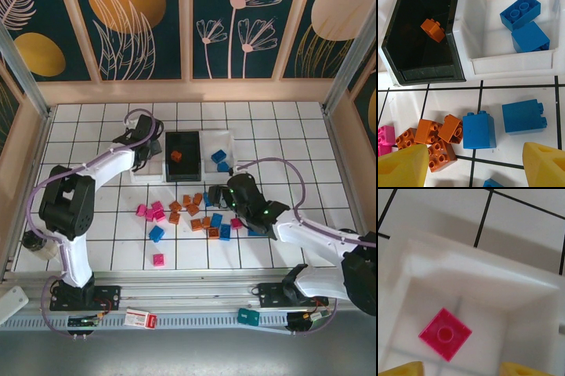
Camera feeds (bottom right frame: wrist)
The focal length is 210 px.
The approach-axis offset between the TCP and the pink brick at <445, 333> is 7 centimeters.
